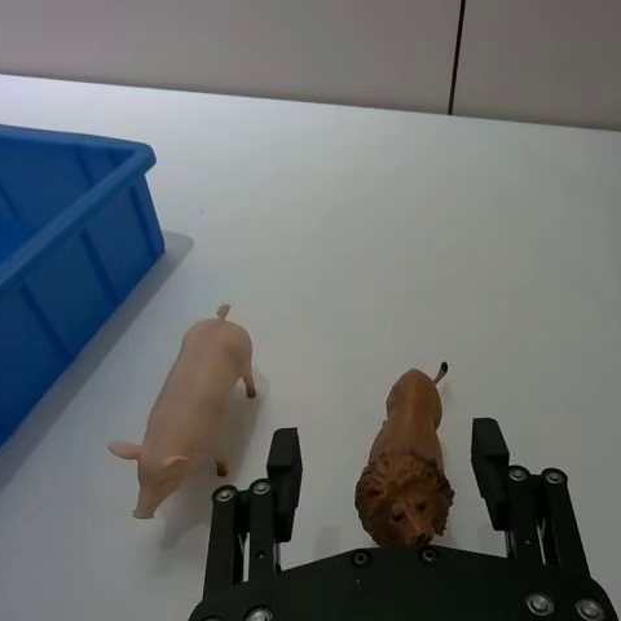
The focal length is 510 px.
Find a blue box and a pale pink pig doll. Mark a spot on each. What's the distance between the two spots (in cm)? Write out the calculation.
Blue box: pixel (61, 238), depth ≈ 24.6 cm
Pale pink pig doll: pixel (185, 423), depth ≈ 19.8 cm
Gap across the image ≈ 11.2 cm
Depth gap = 24.6 − 19.8 = 4.8 cm
Distance = √(gap across the image² + depth gap²) = √(11.2² + 4.8²) = 12.2 cm
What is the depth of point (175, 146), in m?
0.47
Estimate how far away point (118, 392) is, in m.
0.27
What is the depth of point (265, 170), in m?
0.44
